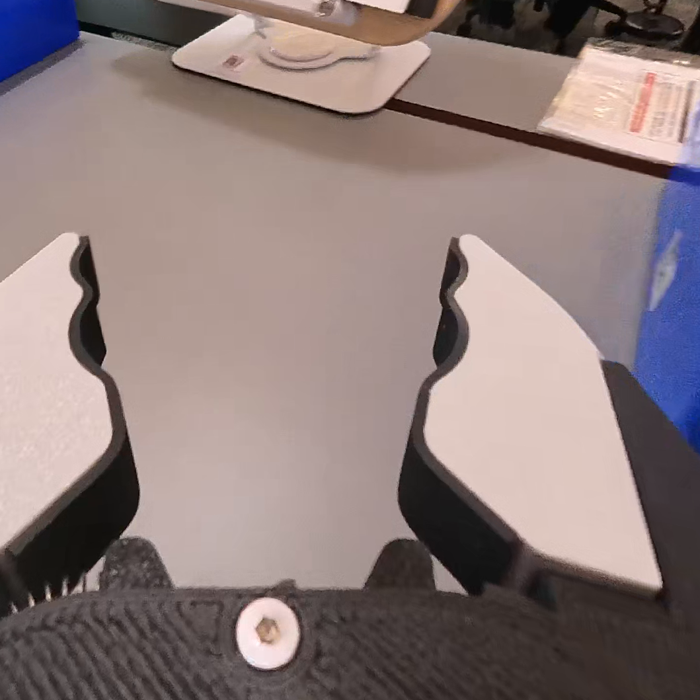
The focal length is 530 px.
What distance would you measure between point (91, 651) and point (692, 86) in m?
0.609

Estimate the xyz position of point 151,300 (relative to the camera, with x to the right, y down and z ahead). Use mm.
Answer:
(-119, -31, 297)

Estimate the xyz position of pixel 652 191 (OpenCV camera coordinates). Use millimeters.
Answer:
(206, -117, 398)

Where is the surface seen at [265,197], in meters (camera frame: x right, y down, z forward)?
(-0.063, -0.110, 0.360)

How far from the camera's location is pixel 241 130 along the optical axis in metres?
0.410

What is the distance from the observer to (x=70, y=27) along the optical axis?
1.547 feet

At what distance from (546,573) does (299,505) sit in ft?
0.603

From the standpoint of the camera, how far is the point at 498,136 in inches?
16.90

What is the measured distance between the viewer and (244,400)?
0.875 feet

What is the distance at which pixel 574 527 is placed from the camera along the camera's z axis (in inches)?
2.84

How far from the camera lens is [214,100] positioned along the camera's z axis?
435 mm

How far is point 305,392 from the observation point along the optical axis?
10.78 inches

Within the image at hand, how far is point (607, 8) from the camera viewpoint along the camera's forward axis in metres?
2.184

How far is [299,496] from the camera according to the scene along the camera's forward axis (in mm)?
244
